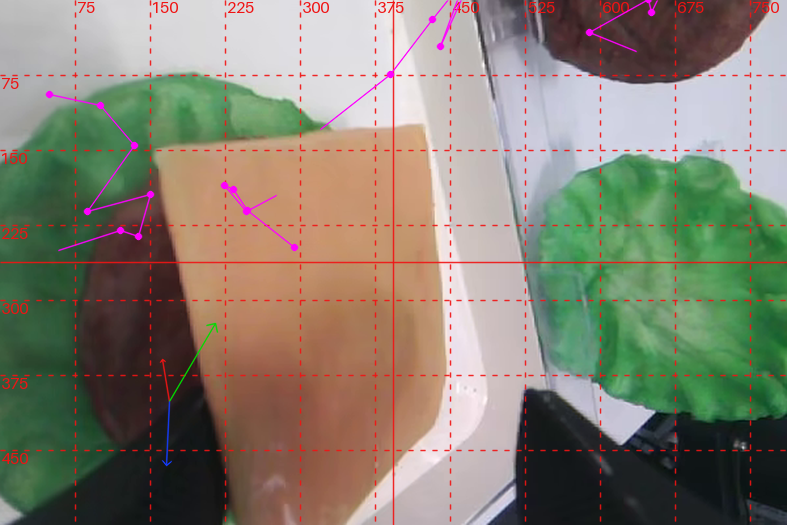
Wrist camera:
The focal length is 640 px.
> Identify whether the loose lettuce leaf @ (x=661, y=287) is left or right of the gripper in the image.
right
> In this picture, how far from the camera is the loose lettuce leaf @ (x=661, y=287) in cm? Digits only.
25.9
